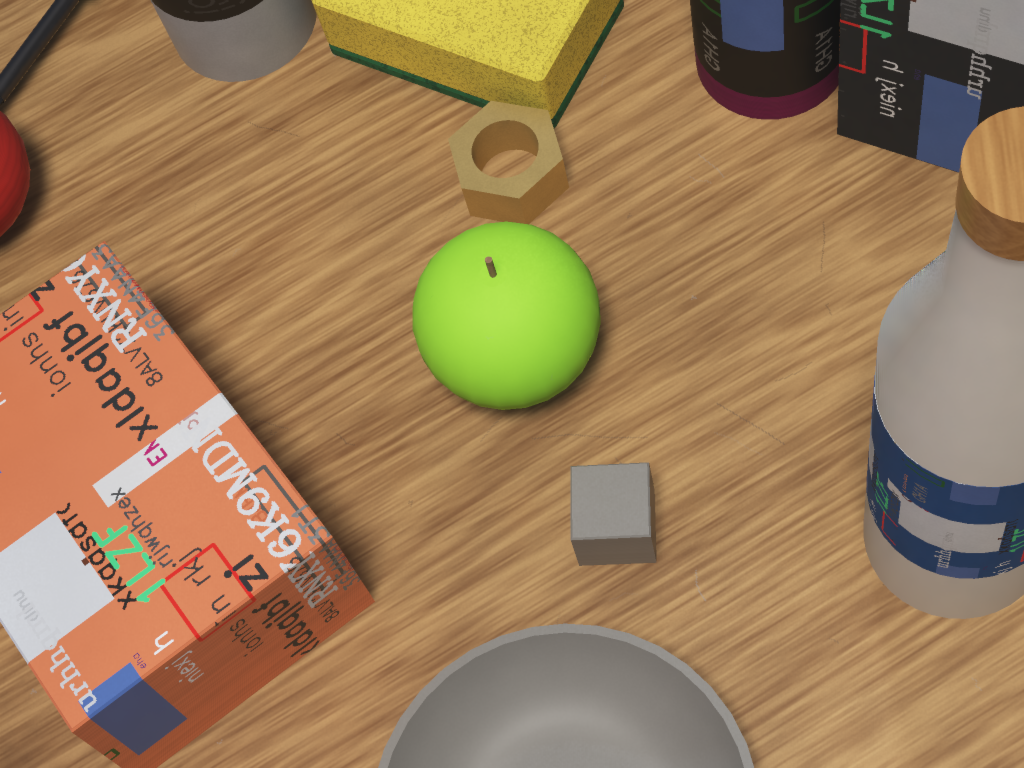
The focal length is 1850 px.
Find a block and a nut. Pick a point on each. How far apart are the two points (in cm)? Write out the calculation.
Block: pixel (613, 514), depth ~ 60.6 cm
Nut: pixel (500, 137), depth ~ 69.4 cm
Offset across the image ~ 14.0 cm
Depth offset = 69.4 - 60.6 = 8.8 cm
Straight-line distance = sqrt(offset across the image**2 + depth offset**2) = sqrt(14.0**2 + 8.8**2) = 16.5 cm
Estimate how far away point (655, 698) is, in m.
0.592
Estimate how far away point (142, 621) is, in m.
0.571
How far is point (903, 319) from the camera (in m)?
0.479
